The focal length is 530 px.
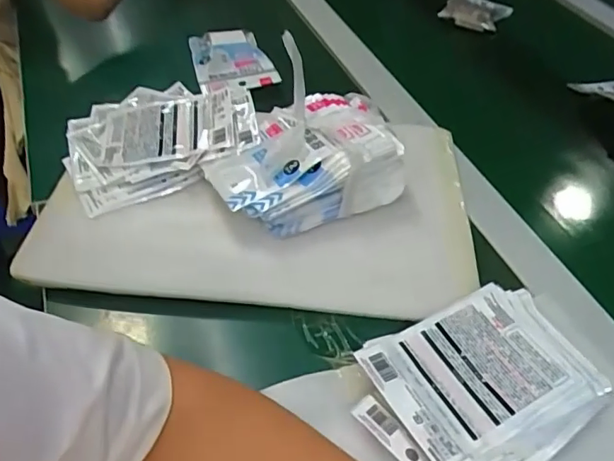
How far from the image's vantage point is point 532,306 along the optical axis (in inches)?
17.60

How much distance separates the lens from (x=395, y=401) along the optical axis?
0.368m

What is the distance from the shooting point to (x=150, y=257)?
46.7 centimetres

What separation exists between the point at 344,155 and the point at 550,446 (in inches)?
10.97

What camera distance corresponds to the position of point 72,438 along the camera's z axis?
25.9cm

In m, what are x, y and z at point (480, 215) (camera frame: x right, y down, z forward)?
(0.172, -0.015, 0.528)

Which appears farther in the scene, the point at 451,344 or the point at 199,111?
the point at 199,111

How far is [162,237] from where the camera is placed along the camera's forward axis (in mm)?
482

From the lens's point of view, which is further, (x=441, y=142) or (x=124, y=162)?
(x=441, y=142)

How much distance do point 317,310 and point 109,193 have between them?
9.13 inches

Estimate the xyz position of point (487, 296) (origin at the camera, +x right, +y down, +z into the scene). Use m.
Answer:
(0.147, 0.054, 0.435)

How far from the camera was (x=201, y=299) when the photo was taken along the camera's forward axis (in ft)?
1.449

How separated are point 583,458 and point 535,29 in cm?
68.6

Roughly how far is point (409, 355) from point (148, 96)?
39.8 centimetres

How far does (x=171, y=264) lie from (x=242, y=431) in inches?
7.54

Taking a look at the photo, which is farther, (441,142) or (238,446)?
(441,142)

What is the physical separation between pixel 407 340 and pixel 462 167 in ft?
0.754

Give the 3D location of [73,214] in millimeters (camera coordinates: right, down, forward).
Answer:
(-219, -15, 500)

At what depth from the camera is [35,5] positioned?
0.741 meters

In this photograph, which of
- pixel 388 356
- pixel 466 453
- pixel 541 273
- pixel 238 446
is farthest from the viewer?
pixel 541 273

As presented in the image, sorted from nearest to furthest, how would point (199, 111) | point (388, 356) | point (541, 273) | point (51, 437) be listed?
point (51, 437)
point (388, 356)
point (541, 273)
point (199, 111)

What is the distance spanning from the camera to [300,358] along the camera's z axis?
16.89 inches

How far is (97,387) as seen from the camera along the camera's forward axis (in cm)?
27.6
